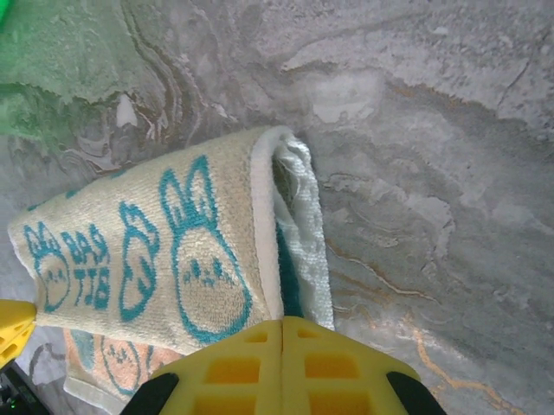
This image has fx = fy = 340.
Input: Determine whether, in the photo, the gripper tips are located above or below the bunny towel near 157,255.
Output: below
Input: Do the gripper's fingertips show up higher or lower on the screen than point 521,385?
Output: higher
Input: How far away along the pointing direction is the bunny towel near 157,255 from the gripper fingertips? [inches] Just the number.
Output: 2.1
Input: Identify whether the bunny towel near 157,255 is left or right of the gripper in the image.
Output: left
